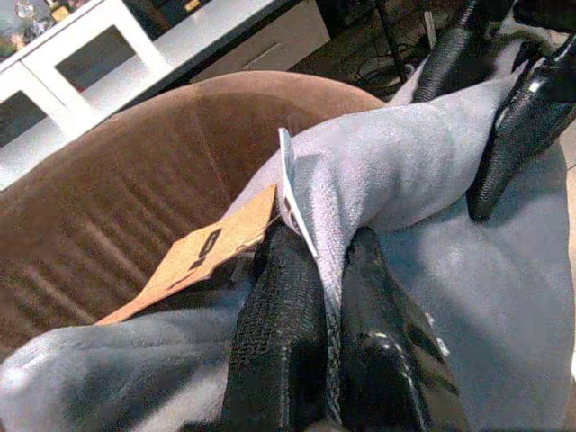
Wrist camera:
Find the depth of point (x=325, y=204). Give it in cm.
7.7 cm
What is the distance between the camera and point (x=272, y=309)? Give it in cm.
6.3 cm
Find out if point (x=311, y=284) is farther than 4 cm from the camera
Yes
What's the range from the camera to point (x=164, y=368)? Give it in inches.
2.6 in
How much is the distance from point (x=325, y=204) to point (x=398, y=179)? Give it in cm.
2.9 cm
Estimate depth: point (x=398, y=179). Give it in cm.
9.5 cm
